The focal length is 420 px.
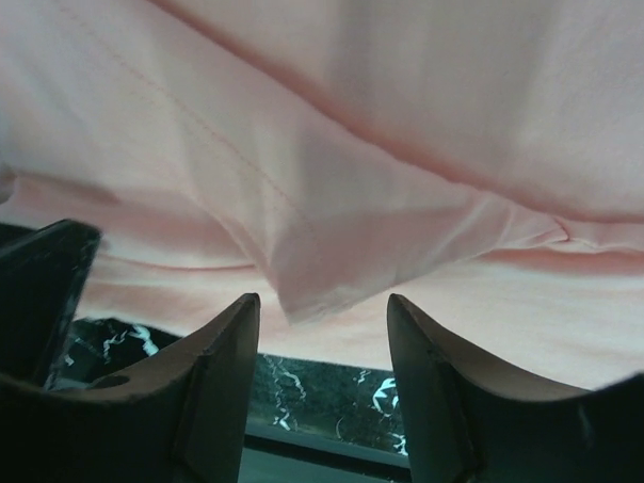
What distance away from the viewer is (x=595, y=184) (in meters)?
0.126

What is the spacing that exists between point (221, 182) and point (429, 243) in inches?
3.01

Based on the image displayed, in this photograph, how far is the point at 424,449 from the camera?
0.094 metres

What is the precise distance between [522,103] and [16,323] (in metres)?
0.167

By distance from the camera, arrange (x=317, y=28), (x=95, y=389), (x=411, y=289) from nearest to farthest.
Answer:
(x=95, y=389) < (x=317, y=28) < (x=411, y=289)

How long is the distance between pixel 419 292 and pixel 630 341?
0.086 m

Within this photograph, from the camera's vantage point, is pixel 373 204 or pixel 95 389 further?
pixel 373 204

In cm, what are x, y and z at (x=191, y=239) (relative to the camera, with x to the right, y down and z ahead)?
(-5.4, -0.1, 17.2)

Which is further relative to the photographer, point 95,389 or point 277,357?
point 277,357

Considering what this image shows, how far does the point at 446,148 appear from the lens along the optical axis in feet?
0.425

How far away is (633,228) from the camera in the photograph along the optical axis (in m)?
0.132

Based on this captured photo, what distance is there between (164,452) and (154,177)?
0.118 m

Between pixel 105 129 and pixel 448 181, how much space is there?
0.119 meters

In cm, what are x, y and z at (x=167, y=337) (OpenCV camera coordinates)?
(-8.7, 5.4, 23.4)

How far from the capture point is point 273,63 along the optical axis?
12.4cm

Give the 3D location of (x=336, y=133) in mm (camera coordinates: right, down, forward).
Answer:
(4, -33, 129)

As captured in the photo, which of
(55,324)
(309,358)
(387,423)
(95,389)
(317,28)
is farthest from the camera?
(387,423)

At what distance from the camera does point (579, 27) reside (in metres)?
0.102

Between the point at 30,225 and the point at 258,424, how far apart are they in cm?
18.7

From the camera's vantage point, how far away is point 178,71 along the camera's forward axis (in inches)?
5.09

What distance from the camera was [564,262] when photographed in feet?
0.464

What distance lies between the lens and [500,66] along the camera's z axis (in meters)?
0.111

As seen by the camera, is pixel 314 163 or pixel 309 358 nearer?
pixel 314 163
